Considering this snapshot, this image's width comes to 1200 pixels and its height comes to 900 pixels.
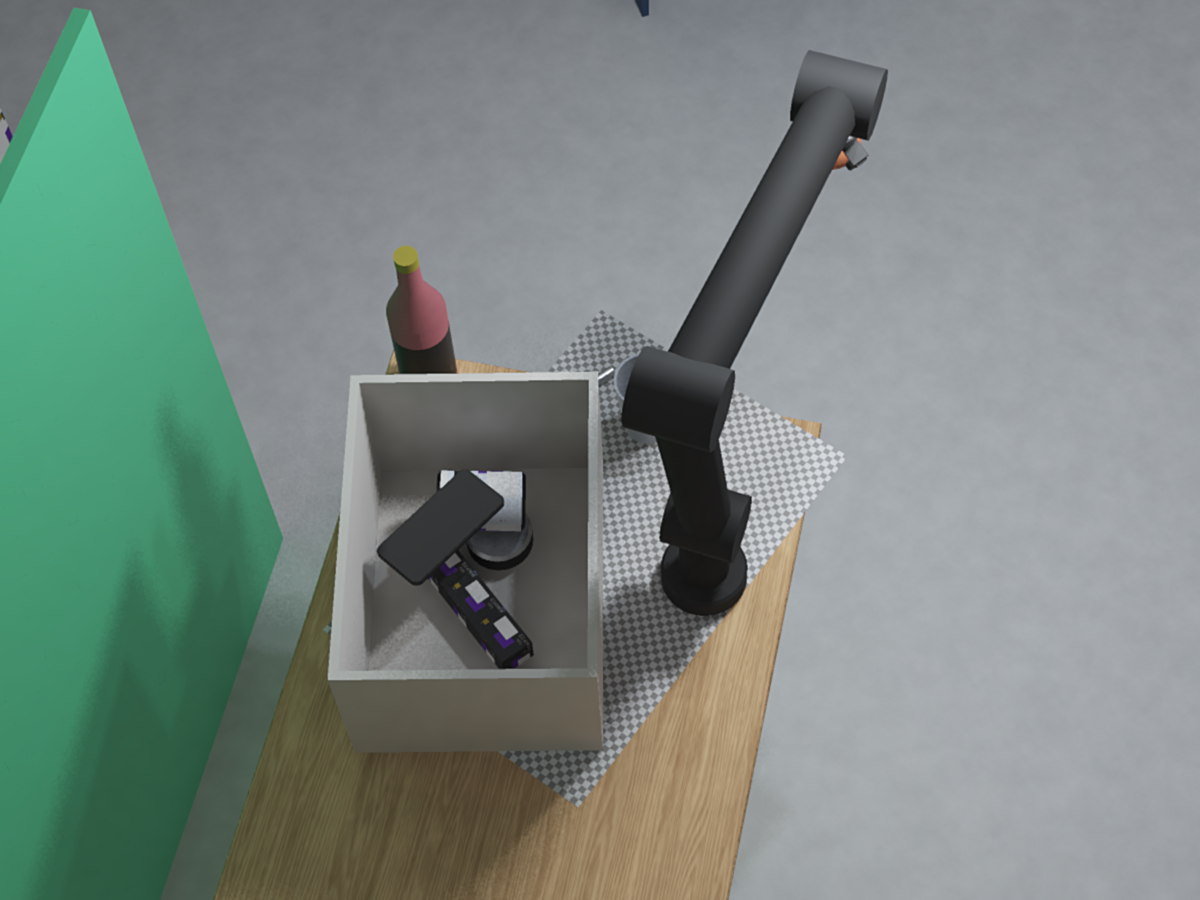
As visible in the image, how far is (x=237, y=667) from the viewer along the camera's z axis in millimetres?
3208

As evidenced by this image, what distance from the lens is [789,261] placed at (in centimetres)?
358.5

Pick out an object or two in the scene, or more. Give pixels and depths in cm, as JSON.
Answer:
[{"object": "box", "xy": [482, 613], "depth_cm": 244.0}, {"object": "phone", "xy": [440, 527], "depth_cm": 240.5}]

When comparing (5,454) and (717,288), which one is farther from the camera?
(5,454)

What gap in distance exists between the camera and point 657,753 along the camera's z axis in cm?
238.8

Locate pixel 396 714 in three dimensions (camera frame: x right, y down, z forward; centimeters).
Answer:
(-23.5, 30.6, 229.5)

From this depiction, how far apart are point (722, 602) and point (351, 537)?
46.7 centimetres

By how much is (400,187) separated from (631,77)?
19.73 inches

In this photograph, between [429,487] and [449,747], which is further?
[429,487]

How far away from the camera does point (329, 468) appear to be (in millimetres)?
3399

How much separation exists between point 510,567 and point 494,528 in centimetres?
7.0

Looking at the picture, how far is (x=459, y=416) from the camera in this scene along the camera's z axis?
97.31 inches

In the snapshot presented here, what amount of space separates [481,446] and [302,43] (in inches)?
63.64

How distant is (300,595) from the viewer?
3.280 metres

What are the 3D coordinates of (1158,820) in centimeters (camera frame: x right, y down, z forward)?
(85.6, 56.8, 304.4)

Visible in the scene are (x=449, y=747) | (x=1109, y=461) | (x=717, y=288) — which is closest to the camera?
(x=717, y=288)

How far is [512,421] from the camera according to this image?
2482 millimetres

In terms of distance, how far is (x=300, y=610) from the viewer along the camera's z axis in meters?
3.266
